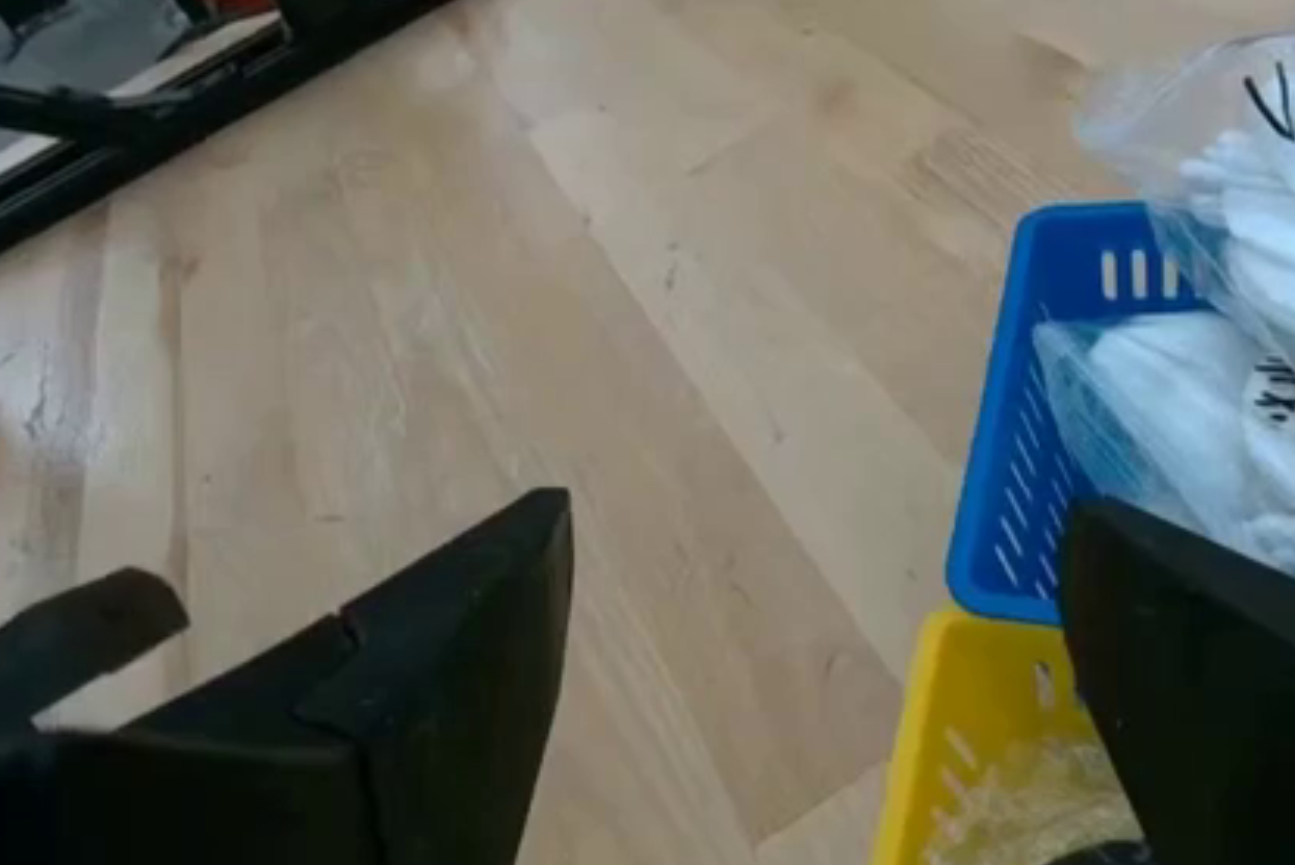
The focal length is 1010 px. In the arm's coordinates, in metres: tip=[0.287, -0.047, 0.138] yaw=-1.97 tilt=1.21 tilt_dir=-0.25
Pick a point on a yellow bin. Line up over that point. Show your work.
Yellow bin: pixel (987, 722)
Going straight down, the gripper lands at: (970, 834)
Offset right in the picture: about 0.007 m
Offset up in the picture: about 0.020 m
Picture right, in the arm's axes = (cos(yaw), sin(yaw)) = (cos(-1.97), sin(-1.97)) = (-0.389, -0.921)
Picture up, in the arm's axes = (-sin(yaw), cos(yaw)) = (0.921, -0.389)
Move = offset right * picture right + offset up * picture up = 0.007 * (-0.389, -0.921) + 0.020 * (0.921, -0.389) = (0.016, -0.014) m
Goal = tip + move = (0.287, -0.047) + (0.016, -0.014) = (0.303, -0.061) m
Distance to move = sqrt(0.016^2 + (-0.014)^2) = 0.021 m
Lined up already (within 0.02 m)? 0.021 >= 0.02, so no
